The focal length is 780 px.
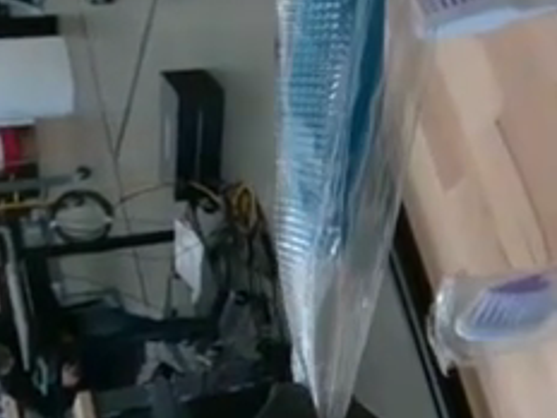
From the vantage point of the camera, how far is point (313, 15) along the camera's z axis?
0.337 ft

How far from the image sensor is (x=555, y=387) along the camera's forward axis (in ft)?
1.571

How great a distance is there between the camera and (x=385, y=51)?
0.102 meters

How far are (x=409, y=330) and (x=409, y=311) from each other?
0.049ft

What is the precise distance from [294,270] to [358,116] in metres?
0.022

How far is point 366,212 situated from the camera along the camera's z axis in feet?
0.334

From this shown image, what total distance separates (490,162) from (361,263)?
0.458 m

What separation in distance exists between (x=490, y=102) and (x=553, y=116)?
0.059m

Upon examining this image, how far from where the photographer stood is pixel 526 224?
19.88 inches

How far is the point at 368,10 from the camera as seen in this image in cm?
10.1

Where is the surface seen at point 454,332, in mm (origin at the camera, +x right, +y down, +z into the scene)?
(48, 34, 212)

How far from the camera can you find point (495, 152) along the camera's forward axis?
536 millimetres

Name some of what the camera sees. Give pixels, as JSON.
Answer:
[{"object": "wrapped toothbrush", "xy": [313, 366]}, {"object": "clear wrapper", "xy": [325, 87]}]

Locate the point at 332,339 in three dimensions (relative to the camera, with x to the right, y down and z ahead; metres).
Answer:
(0.007, 0.017, 0.099)

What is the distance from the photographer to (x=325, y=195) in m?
0.102
